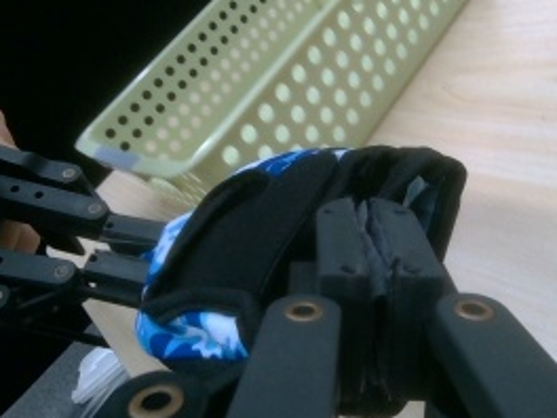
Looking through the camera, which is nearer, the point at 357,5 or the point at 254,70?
the point at 357,5

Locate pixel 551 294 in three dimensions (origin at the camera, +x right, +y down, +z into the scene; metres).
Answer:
(0.104, 0.033, 0.166)

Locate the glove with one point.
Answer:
(235,237)

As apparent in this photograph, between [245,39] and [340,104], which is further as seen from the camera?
[245,39]

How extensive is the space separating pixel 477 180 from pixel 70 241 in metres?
0.194

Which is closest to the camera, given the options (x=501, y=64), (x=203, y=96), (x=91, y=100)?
(x=501, y=64)

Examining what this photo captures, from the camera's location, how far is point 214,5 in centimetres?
41.8

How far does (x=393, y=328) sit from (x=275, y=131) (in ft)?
0.587

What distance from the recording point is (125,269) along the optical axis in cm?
17.2

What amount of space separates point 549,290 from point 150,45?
3.436 ft

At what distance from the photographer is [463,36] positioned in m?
0.300

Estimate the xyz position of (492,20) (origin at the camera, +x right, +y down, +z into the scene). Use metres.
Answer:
(0.143, -0.126, 0.293)

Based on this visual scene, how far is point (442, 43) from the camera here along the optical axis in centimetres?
31.0

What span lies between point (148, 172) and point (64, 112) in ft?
2.748

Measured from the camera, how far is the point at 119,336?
322mm

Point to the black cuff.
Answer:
(416, 169)

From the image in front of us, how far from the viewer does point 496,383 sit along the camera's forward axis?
0.052 metres

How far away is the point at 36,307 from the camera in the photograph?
0.170 meters

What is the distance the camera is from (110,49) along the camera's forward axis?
1005mm
